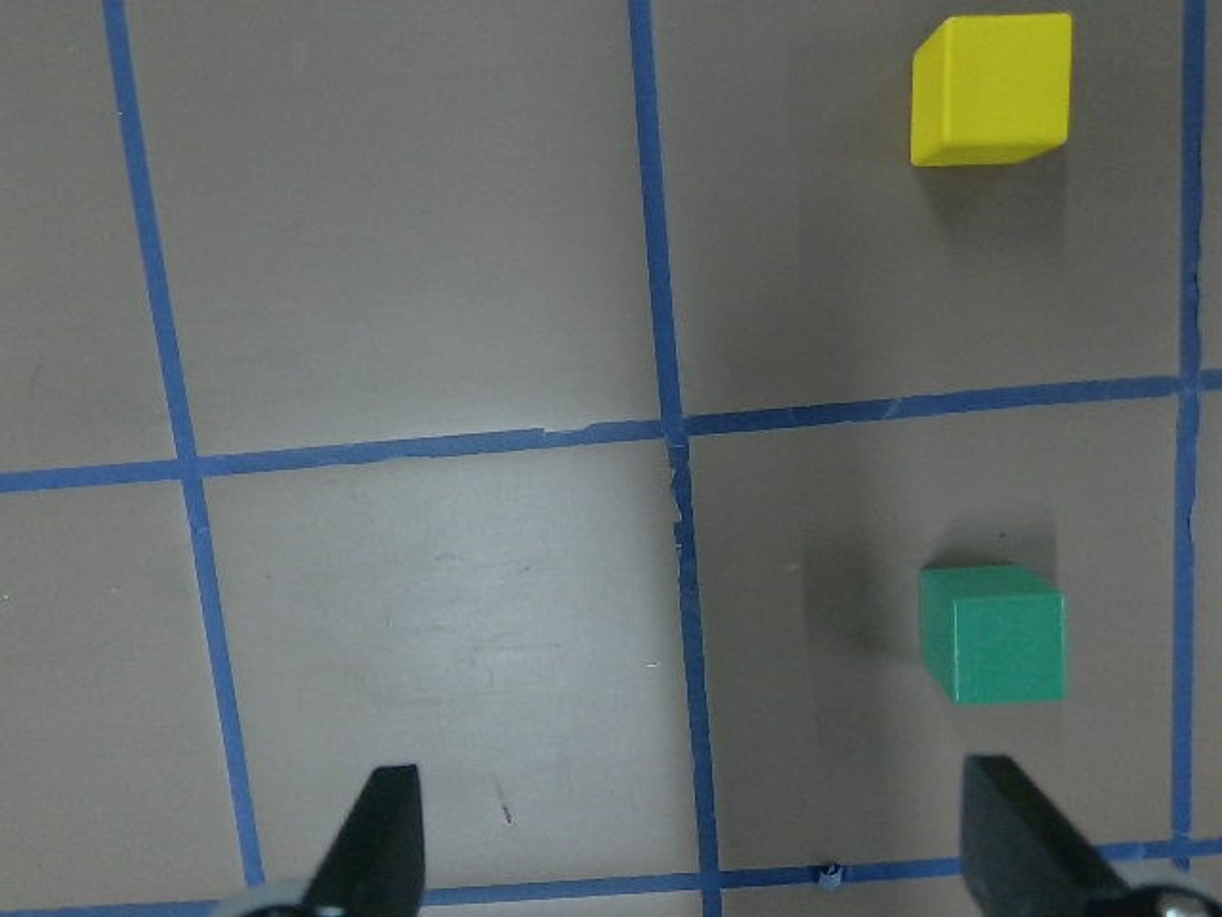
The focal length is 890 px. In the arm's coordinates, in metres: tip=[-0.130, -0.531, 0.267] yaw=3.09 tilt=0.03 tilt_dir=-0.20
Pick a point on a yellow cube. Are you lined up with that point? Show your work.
Yellow cube: pixel (990, 75)
Spot straight below the gripper: (661, 518)
Error right in the image ≈ 0.133 m
Error up in the image ≈ 0.186 m
Image right, in the arm's axes = (cos(yaw), sin(yaw)) = (cos(3.09), sin(3.09)) = (-0.999, 0.052)
Image up, in the arm's axes = (-sin(yaw), cos(yaw)) = (-0.052, -0.999)
Move = error right · image right + error up · image up = 0.133 · (-0.999, 0.052) + 0.186 · (-0.052, -0.999) = (-0.143, -0.179) m
Target = tip + move = (-0.130, -0.531) + (-0.143, -0.179) = (-0.273, -0.710) m
Length of the move = √((-0.143)² + (-0.179)²) = 0.229 m
Lined up (within 0.02 m)? 0.229 ≥ 0.02, so no
